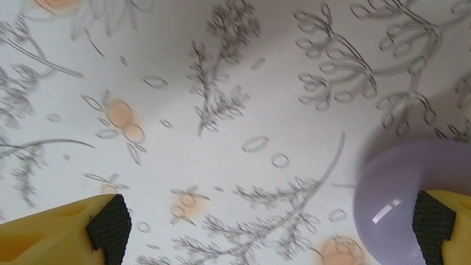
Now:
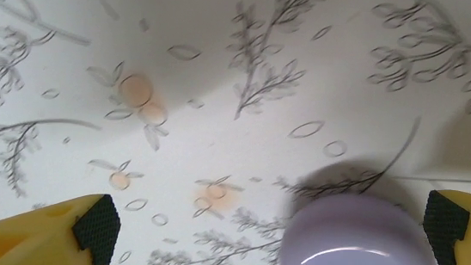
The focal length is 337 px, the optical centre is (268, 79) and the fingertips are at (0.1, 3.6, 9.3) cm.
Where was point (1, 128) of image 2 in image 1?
[16, 148]
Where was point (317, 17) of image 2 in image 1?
[253, 52]
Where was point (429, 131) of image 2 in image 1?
[353, 144]
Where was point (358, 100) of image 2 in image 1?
[293, 118]
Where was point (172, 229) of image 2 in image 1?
[155, 236]
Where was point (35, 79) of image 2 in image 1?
[42, 106]
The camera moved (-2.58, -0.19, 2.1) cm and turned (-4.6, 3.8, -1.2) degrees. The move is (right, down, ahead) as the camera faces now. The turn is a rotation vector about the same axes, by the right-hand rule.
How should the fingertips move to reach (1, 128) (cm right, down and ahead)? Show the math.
Same point in image 1: (16, 148)
Lens distortion: small
With the camera's turn undone = (16, 148) rotated by (4.6, -3.8, 1.2) degrees = (-18, 117)
Shift in x = -18 - 1 = -19 px
Pixels from centre = -18 - 268 = -286 px
Depth = (focal length * move right - pixels from centre * move ahead) / shift = (337 * (-2.58) - (-286) * 2.1) / (-19) = (-869.46 - (-600.6)) / (-19) = -268.86 / (-19) = 14.2 cm
Right of the camera = (x - centre x) * depth / focal length = (1 - 268) * 14.2 / 337 = -11.3 cm
Down from the camera = (y - centre y) * depth / focal length = (128 - 79) * 14.2 / 337 = 2.1 cm
From the fingertips = (right, down, depth) - fingertips = (-11.3, 2.1, 14.2) - (0.1, 3.6, 9.3) = (-11.4, -1.5, 4.9) cm
Would closing now pinch that exact spot? no
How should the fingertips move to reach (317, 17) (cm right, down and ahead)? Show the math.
Same point in image 1: (253, 52)
Lens distortion: small
With the camera's turn undone = (253, 52) rotated by (4.6, -3.8, 1.2) degrees = (231, 24)
Shift in x = 231 - 317 = -86 px
Pixels from centre = 231 - 268 = -37 px
Depth = (focal length * move right - pixels from centre * move ahead) / shift = (337 * (-2.58) - (-37) * 2.1) / (-86) = (-869.46 - (-77.7)) / (-86) = -791.76 / (-86) = 9.2 cm
Right of the camera = (x - centre x) * depth / focal length = (317 - 268) * 9.2 / 337 = 1.3 cm
Down from the camera = (y - centre y) * depth / focal length = (17 - 79) * 9.2 / 337 = -1.7 cm
From the fingertips = (right, down, depth) - fingertips = (1.3, -1.7, 9.2) - (0.1, 3.6, 9.3) = (1.2, -5.3, -0.1) cm
Would closing now pinch that exact spot? no
